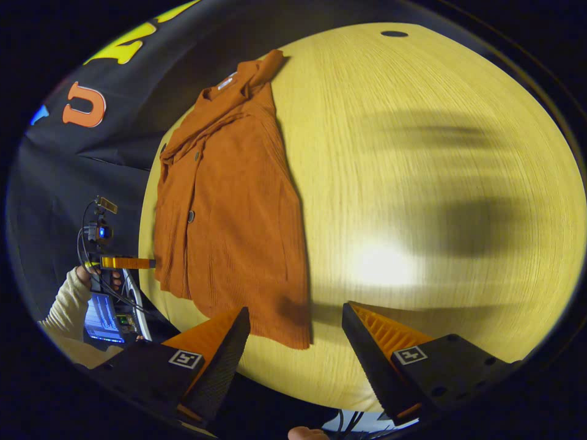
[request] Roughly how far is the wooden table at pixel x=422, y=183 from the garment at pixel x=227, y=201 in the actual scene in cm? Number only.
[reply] 20.9
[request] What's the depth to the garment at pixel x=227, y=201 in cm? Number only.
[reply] 23.3
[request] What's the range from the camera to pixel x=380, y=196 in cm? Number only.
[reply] 13.3
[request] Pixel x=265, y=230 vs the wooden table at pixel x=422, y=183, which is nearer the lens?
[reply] wooden table at pixel x=422, y=183
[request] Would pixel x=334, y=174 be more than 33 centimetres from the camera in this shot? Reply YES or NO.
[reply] NO
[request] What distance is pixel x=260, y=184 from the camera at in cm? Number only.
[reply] 20.0
